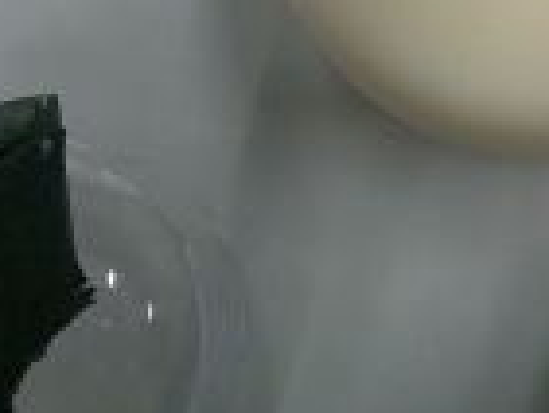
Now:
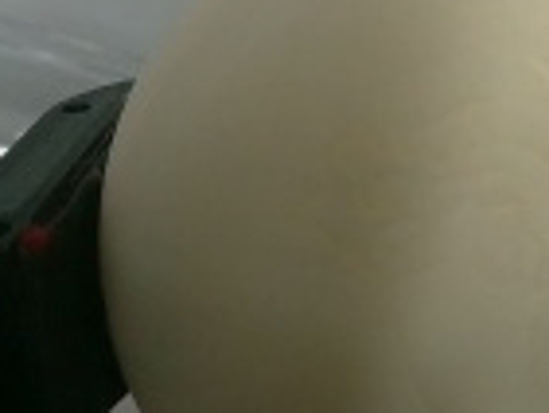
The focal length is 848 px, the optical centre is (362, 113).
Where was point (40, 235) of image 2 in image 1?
on the gripper
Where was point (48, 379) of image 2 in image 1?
on the gripper
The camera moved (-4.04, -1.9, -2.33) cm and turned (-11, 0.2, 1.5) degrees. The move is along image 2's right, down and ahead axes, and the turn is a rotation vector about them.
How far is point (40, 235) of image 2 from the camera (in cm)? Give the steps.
In image 1: it moves with the camera, so can't triangulate
Depth by eye ≈ 7.1 cm
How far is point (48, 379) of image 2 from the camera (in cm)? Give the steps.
In image 1: it moves with the camera, so can't triangulate
Depth by eye ≈ 7.1 cm
